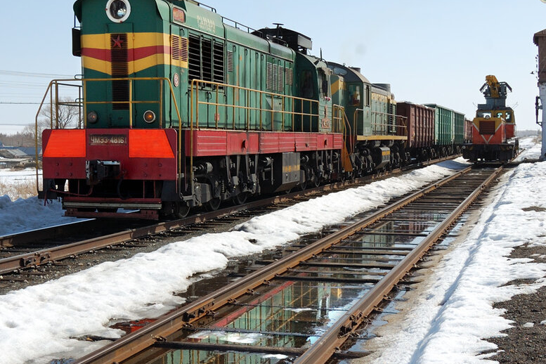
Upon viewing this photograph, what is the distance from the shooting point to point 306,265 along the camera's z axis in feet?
30.6

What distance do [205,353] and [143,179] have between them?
6231 millimetres

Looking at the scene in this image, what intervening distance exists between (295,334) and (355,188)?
14.9m

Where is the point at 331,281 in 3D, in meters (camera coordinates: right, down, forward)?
(0.71, 1.22, 8.39)

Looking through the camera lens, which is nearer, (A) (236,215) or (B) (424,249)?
(B) (424,249)

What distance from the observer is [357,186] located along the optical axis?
2296cm

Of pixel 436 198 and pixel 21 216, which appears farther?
pixel 436 198

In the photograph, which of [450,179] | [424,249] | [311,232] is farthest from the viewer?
[450,179]

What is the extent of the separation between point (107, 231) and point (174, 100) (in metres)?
2.66

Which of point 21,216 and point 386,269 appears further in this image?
point 21,216

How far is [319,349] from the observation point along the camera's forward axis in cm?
528

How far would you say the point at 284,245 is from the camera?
11152 mm

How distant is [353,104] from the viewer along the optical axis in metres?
24.5

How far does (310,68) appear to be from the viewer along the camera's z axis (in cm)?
1903

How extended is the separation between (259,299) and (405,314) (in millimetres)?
1561

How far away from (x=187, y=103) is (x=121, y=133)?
1796 millimetres

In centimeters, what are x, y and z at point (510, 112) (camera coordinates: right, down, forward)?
(1344, -394, 4001)

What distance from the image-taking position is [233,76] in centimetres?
1455

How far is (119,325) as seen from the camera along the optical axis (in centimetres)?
610

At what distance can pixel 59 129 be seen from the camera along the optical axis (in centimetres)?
1159

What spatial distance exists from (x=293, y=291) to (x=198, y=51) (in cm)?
668

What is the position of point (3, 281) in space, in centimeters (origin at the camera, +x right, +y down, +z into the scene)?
(-320, 117, 784)

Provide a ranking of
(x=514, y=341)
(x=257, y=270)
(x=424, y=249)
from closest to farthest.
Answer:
(x=514, y=341) → (x=257, y=270) → (x=424, y=249)
